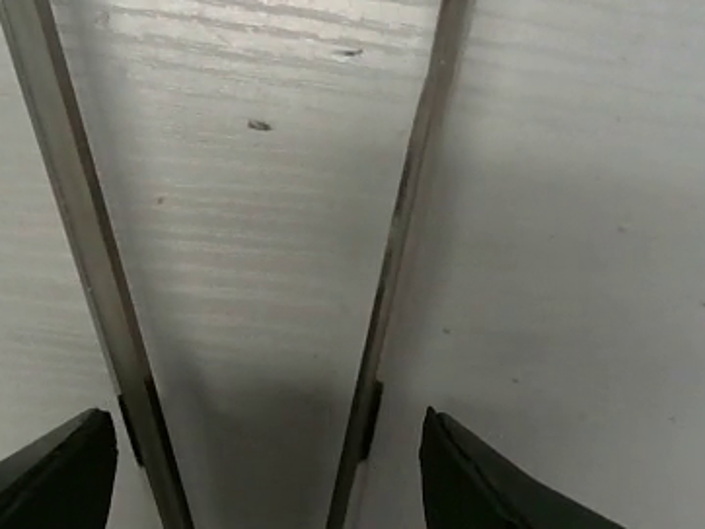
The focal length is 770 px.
Operator: From this vantage point, how far off is the surface at (8, 257)? Answer in a sentence.
Robot: The picture puts the surface at (8, 257) at a depth of 6.1 inches.
Operator: Range to the surface at (526, 481)? Answer in a sentence.
Robot: The z-distance from the camera to the surface at (526, 481) is 4.2 inches.
Operator: Distance of the surface at (295, 65) from the lens? Answer in a sentence.
Robot: The camera sees the surface at (295, 65) at a depth of 5.8 inches.
